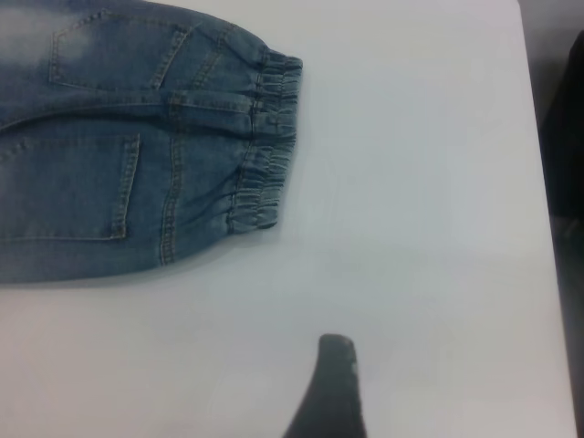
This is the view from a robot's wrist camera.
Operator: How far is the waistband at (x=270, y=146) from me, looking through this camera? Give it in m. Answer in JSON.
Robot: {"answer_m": 0.507}
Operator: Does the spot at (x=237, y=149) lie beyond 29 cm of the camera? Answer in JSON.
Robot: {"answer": true}
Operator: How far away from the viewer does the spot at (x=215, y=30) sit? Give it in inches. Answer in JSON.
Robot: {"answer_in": 23.0}
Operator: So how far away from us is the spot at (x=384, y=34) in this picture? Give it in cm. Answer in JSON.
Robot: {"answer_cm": 60.4}
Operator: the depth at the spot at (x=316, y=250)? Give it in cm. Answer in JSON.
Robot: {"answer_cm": 45.9}
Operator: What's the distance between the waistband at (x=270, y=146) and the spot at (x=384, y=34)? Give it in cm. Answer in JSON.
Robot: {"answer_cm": 20.5}
